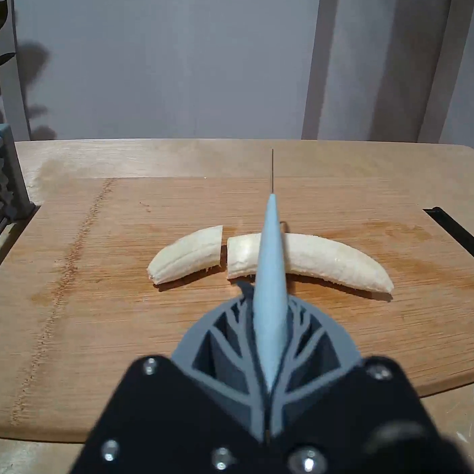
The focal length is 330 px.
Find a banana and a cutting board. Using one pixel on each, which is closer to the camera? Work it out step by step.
Banana: pixel (194, 253), depth ~ 21.5 cm
Cutting board: pixel (69, 308), depth ~ 18.7 cm
Depths: 18.7 < 21.5
Closer: cutting board
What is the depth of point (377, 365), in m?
0.076
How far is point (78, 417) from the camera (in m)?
0.134
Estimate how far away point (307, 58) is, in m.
1.378
